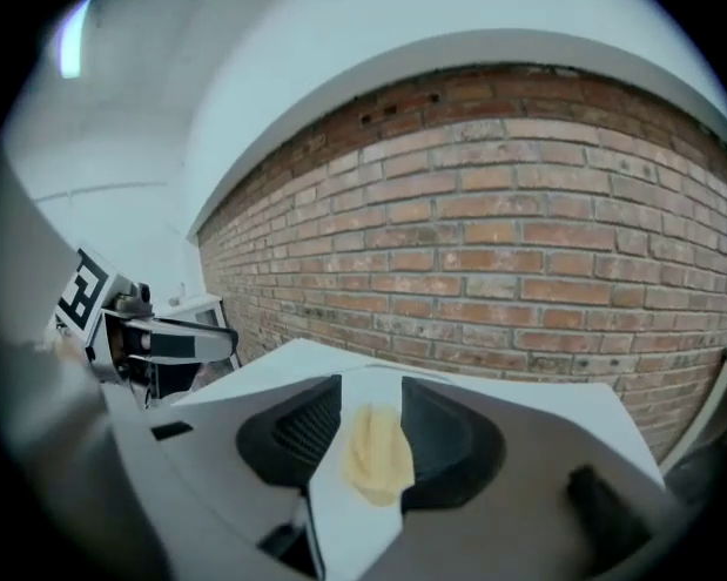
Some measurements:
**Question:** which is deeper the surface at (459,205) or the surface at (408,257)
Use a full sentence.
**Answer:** Comparing the surface at (408,257) and the surface at (459,205), the more distant object is the surface at (408,257).

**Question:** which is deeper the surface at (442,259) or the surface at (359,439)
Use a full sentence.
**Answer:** Comparing the surface at (359,439) and the surface at (442,259), the more distant object is the surface at (442,259).

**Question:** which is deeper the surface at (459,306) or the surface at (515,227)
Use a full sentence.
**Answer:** Comparing the surface at (515,227) and the surface at (459,306), the more distant object is the surface at (459,306).

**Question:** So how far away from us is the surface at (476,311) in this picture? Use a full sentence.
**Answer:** The camera is separated from the surface at (476,311) by 36.7 cm.

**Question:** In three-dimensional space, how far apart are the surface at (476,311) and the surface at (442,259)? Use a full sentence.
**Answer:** The actual distance between the surface at (476,311) and the surface at (442,259) is close to 14.5 cm.

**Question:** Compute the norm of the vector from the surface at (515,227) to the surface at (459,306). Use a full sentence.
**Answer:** The surface at (515,227) and the surface at (459,306) are 21.6 cm apart.

